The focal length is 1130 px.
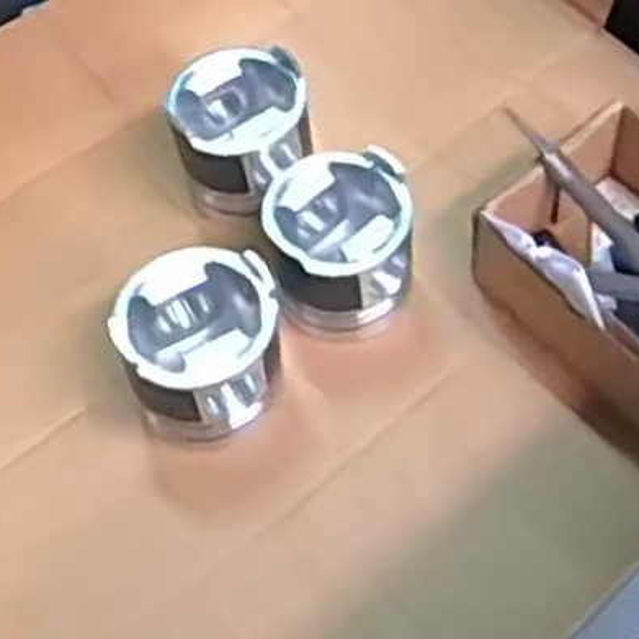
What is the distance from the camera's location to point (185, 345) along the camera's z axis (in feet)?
2.52

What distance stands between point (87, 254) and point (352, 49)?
0.29m

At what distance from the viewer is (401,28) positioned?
0.99 metres

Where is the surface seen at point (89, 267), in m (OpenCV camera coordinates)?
(-0.168, -0.041, 0.868)

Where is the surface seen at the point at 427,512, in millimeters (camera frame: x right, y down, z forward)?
(73, 126, 770)

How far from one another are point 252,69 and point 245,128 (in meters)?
0.07

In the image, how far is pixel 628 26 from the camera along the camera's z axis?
3.140ft

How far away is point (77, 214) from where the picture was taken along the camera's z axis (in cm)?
89.7

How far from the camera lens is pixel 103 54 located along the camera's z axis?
996mm

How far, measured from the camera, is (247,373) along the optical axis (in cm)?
74.4

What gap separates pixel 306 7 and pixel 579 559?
0.53 m

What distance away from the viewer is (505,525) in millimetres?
758

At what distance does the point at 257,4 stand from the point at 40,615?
0.53 metres

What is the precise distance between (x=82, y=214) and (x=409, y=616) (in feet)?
1.28

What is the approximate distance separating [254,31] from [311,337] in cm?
30.5

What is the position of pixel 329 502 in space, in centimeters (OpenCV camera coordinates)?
(0.8, 11.9, 77.7)

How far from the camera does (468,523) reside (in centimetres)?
76.2

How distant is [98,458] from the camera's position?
2.597ft
